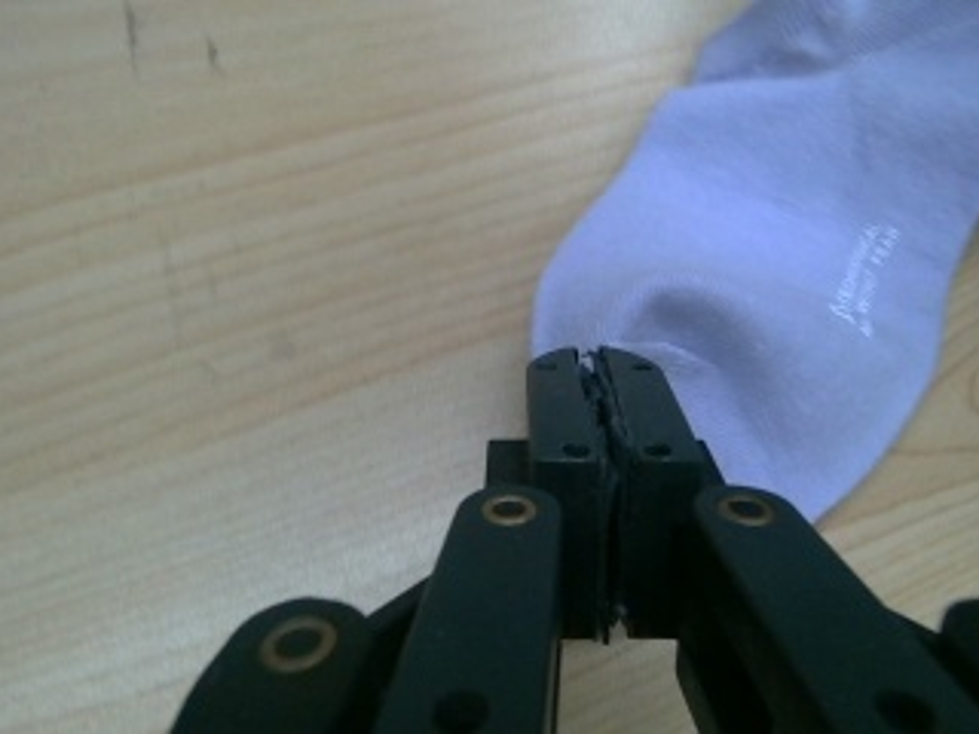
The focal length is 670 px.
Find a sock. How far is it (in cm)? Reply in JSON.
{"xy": [760, 252], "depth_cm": 16.0}
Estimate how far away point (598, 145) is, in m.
0.184
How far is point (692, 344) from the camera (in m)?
0.136
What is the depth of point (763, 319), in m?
0.139
